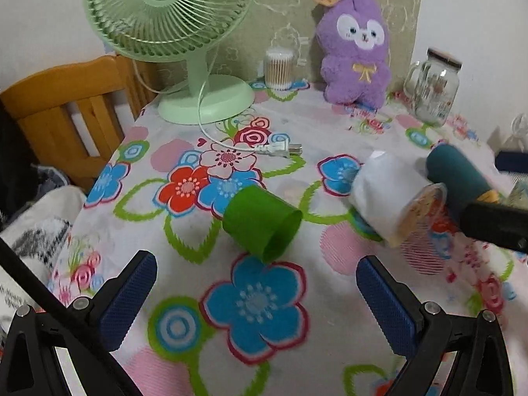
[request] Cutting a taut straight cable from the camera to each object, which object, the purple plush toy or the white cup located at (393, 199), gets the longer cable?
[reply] the purple plush toy
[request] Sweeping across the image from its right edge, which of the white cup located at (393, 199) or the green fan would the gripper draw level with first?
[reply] the white cup
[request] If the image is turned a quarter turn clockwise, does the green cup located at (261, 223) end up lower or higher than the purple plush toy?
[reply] higher
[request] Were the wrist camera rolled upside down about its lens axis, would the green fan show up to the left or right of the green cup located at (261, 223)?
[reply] right
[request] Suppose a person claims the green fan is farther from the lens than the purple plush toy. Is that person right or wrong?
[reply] wrong
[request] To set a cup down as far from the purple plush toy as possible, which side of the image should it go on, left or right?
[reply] left
